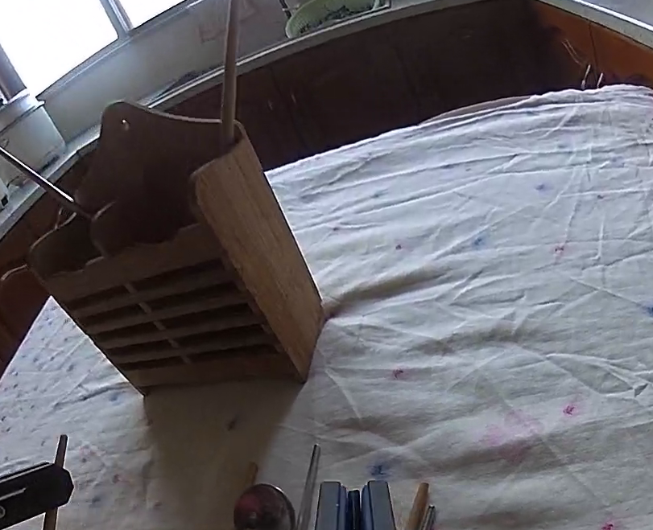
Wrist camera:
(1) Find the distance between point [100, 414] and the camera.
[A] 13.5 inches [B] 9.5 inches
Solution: A
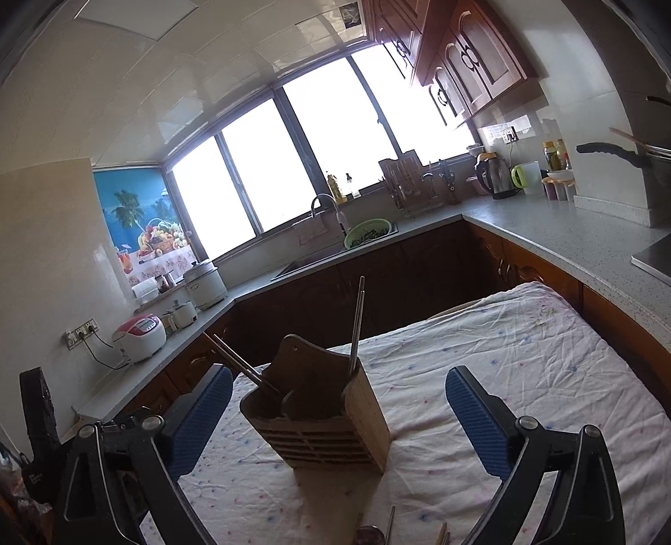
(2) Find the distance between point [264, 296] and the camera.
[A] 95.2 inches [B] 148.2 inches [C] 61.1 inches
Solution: C
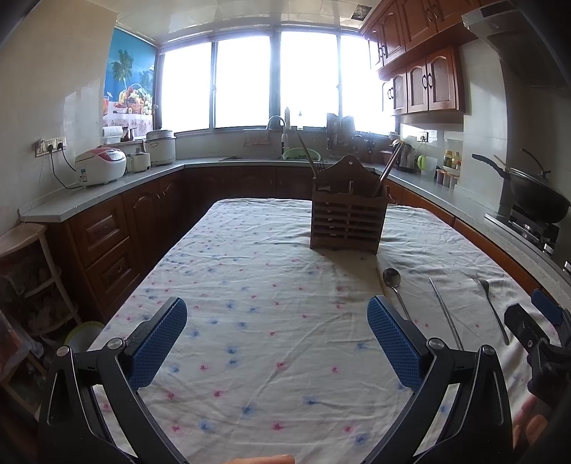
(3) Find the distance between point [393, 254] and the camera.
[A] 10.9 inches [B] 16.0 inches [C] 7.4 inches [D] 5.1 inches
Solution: B
